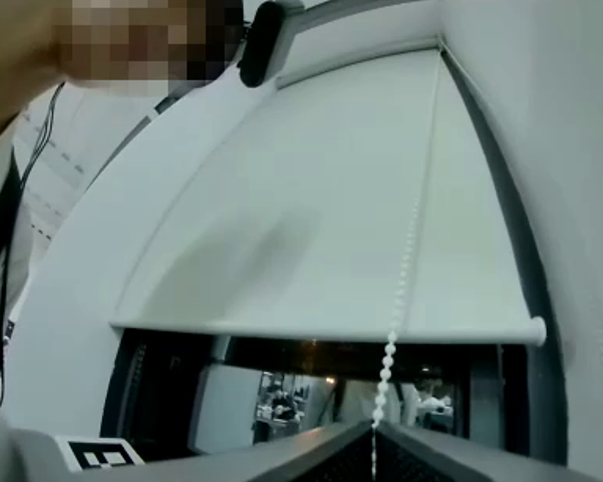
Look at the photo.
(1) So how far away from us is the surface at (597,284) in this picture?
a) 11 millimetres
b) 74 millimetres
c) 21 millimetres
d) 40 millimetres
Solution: b
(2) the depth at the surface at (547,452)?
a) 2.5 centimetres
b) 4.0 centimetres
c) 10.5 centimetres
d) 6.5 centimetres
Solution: d
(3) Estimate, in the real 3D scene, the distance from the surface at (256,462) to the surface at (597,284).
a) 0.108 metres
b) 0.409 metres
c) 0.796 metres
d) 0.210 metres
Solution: d
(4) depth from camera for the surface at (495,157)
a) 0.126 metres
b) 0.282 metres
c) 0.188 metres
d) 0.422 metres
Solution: b
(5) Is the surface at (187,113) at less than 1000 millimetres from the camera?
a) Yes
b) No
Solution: a
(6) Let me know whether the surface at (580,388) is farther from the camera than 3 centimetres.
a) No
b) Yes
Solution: b
